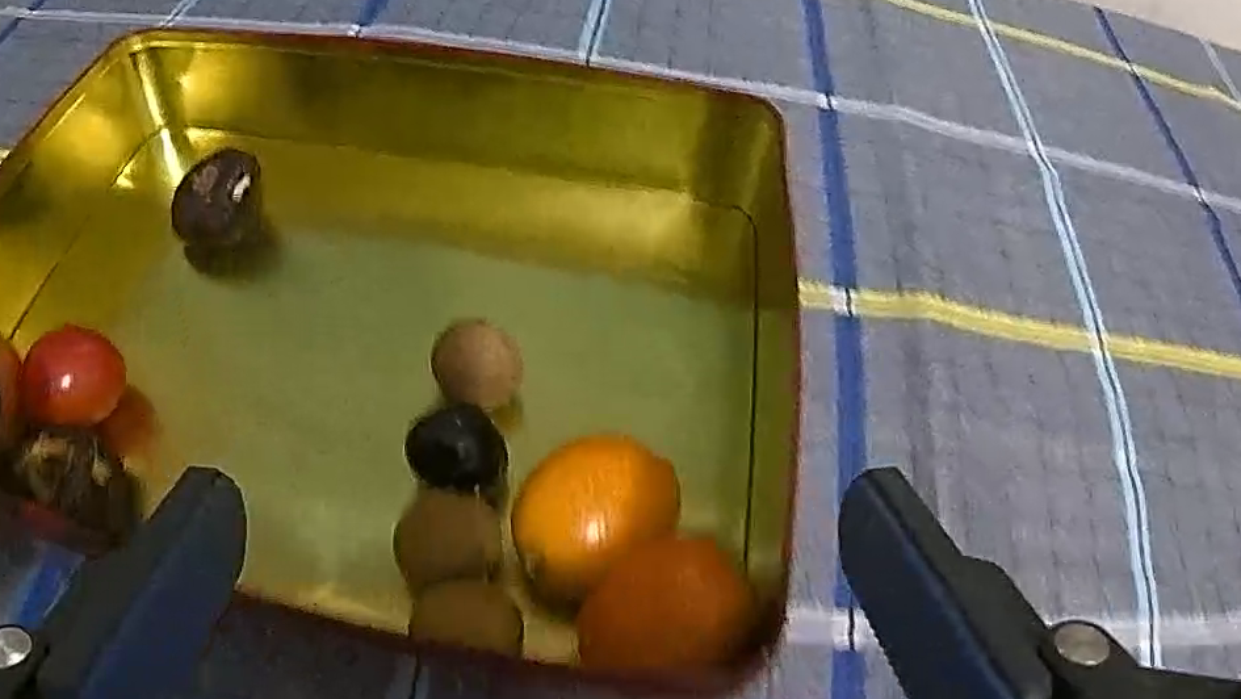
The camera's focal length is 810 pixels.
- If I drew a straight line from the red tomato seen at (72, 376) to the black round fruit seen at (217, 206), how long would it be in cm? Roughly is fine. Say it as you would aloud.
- Seven centimetres.
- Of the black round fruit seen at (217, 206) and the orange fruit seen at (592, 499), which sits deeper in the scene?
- The black round fruit.
